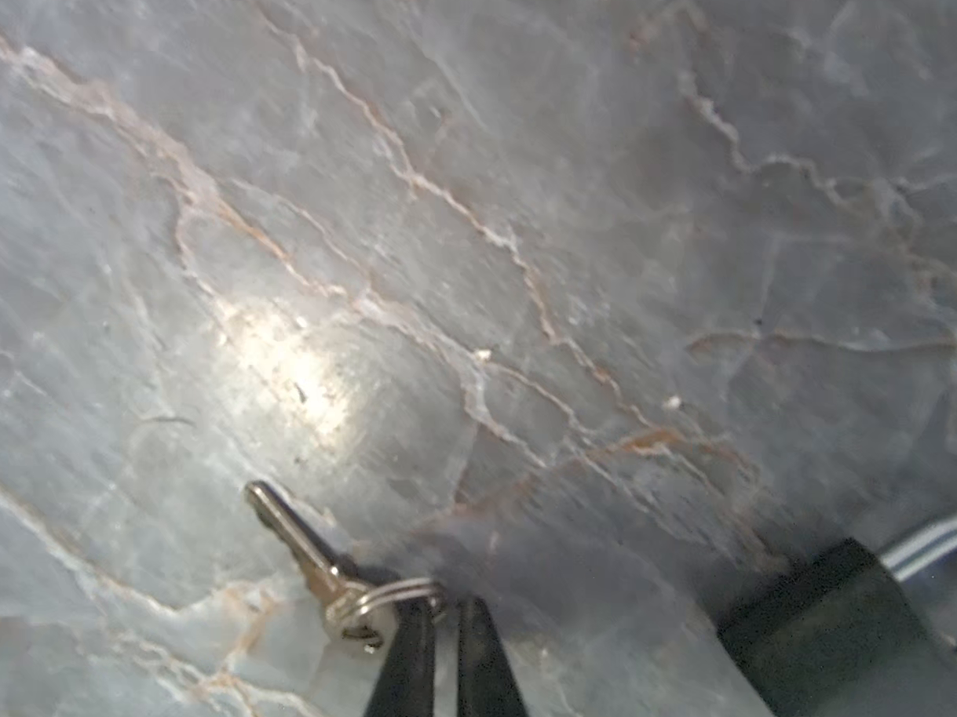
For the key at <292, 536> to have a larger x coordinate than the dark padlock at <848, 665>, which way must the x-axis increase across the image: left or right?
left

Trimming a strip off just one side edge, which side, left or right, would you crop to cut out the dark padlock at <848, 665> but keep the key at <292, 536>?
right

